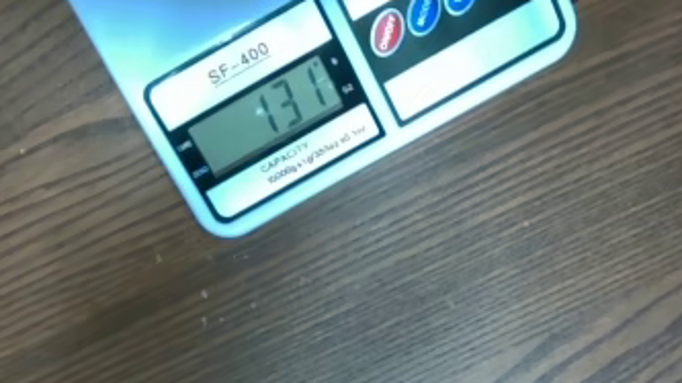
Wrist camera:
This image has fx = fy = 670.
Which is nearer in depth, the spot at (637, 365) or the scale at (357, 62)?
Looks like the scale at (357, 62).
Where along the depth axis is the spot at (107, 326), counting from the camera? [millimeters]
Close to 254mm.
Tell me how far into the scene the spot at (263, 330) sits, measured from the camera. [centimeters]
Looks like 26.1cm.
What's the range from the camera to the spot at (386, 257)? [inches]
The depth is 10.4in.
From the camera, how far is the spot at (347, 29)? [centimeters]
The spot at (347, 29) sits about 23.6cm away.
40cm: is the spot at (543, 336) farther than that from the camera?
no
